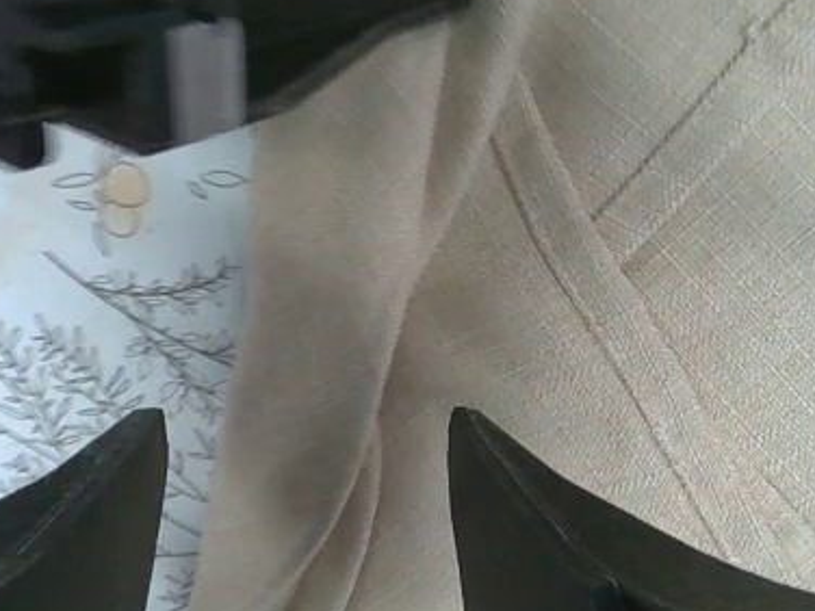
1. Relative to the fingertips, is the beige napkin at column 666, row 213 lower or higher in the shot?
higher
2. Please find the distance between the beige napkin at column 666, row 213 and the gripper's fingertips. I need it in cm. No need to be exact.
8 cm
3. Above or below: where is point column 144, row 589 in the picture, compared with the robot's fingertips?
below
